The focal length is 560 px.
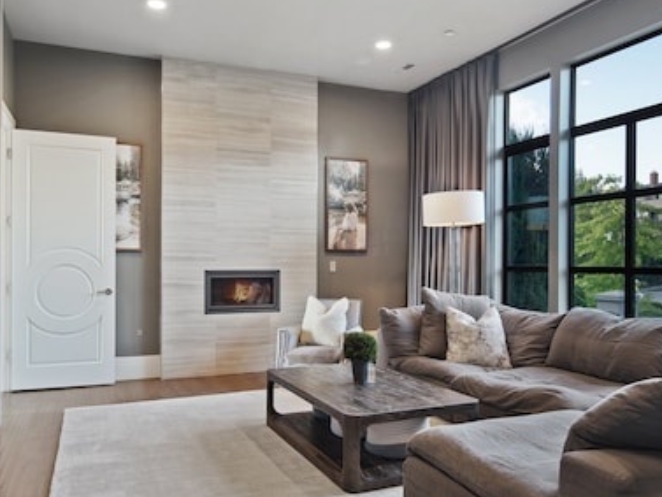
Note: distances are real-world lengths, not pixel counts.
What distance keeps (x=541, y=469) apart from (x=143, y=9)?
4.17 metres

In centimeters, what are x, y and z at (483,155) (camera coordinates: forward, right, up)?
(537, 145, 88)

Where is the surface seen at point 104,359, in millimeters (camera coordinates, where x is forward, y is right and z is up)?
(4997, -2047, -1000)

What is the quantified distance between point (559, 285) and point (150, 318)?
3.69 m

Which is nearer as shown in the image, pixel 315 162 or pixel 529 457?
pixel 529 457

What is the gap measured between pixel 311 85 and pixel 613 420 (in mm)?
5028

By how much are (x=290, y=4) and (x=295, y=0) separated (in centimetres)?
7

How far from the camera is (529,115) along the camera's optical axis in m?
5.15

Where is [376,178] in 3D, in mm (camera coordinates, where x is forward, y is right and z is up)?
(6464, 519, 805)

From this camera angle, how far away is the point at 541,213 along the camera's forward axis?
16.2 ft

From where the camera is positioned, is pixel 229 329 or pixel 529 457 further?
pixel 229 329

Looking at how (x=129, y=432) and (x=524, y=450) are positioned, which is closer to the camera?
(x=524, y=450)

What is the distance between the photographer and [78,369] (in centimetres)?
490

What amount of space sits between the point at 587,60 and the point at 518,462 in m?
3.71

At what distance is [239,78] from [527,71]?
271cm

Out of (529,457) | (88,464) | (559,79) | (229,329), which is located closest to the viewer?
(529,457)

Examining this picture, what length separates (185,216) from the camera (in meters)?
5.34

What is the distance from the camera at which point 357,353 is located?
3212 millimetres

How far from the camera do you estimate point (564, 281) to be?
15.3 ft

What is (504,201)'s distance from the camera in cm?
537

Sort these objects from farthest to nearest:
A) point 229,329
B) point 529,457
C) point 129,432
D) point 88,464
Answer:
point 229,329 > point 129,432 > point 88,464 > point 529,457

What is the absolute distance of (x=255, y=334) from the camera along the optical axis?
562 cm

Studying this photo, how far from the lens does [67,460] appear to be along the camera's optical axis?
2963 millimetres
